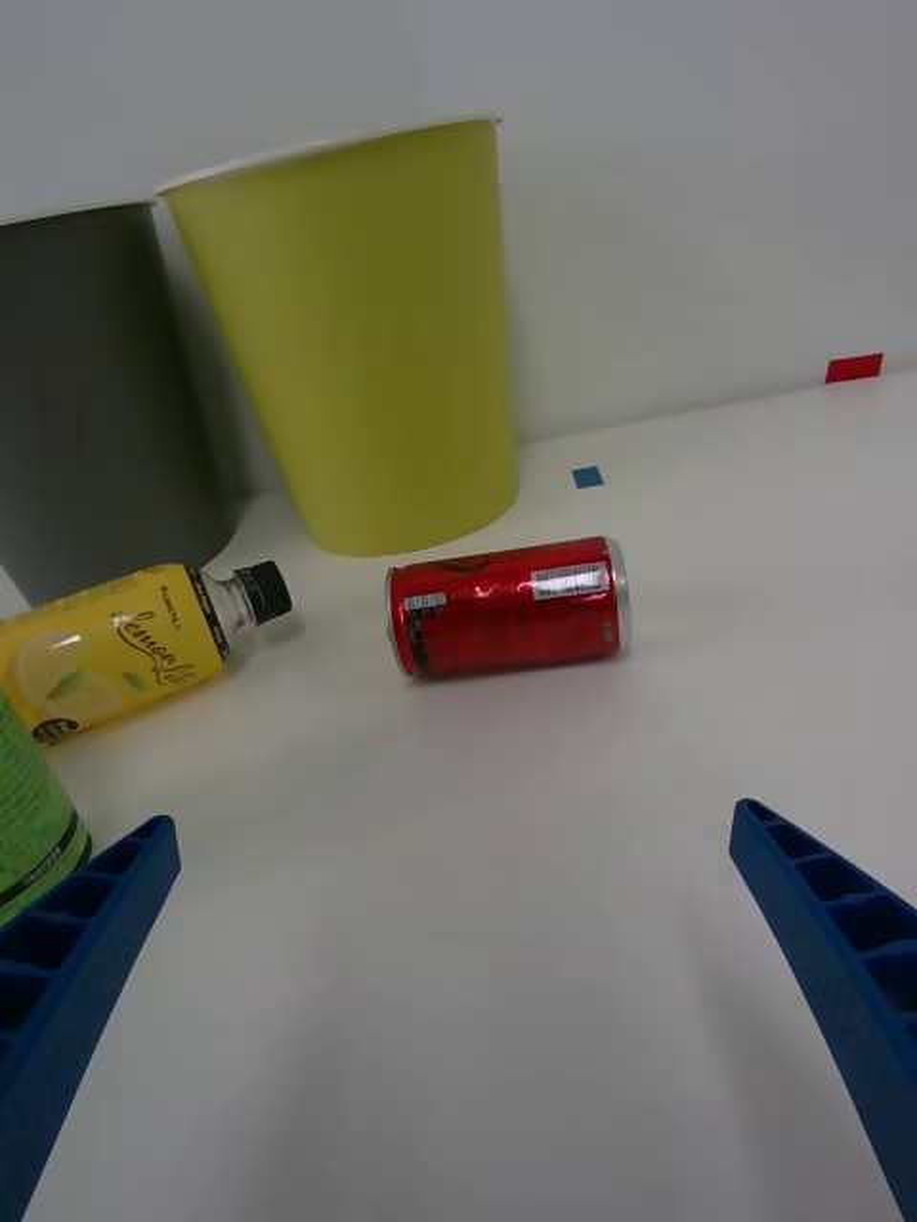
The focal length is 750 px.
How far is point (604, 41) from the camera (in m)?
0.493
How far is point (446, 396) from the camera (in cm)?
44.3
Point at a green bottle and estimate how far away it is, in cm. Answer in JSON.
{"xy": [39, 833], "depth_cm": 25.9}
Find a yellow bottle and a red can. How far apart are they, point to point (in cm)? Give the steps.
Yellow bottle: pixel (86, 659), depth ~ 35.1 cm
Red can: pixel (577, 600), depth ~ 32.0 cm
Offset across the image ~ 22.7 cm
Depth offset = 35.1 - 32.0 = 3.1 cm
Total distance = sqrt(offset across the image**2 + depth offset**2) = sqrt(22.7**2 + 3.1**2) = 22.9 cm
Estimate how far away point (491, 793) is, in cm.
28.6
